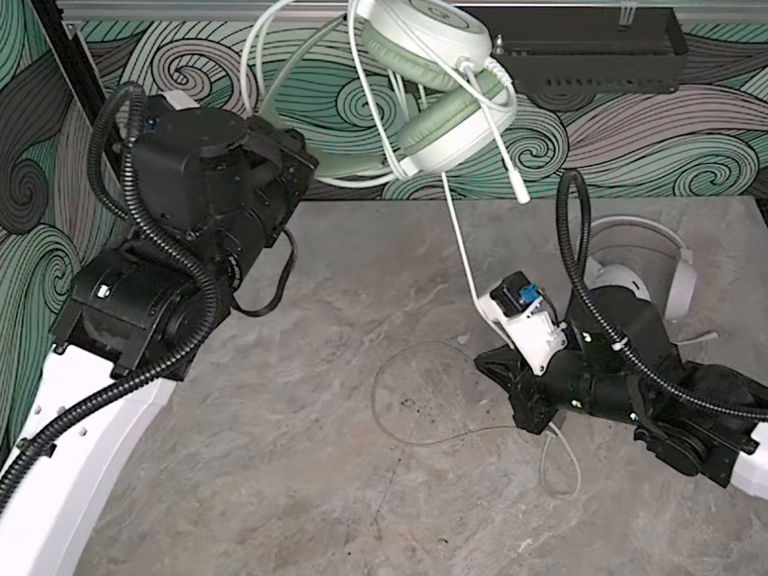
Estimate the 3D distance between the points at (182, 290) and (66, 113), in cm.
80.1
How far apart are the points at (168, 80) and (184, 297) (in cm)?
79.7
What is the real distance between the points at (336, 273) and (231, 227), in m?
0.675
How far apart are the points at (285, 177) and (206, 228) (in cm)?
11.1
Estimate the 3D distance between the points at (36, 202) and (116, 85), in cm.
24.5
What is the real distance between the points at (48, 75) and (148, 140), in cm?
73.5
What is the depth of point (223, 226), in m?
0.448
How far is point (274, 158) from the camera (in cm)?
53.6
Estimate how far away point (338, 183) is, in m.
0.610
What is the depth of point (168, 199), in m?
0.419
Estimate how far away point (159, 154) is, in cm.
40.5
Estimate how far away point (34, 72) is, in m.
0.967
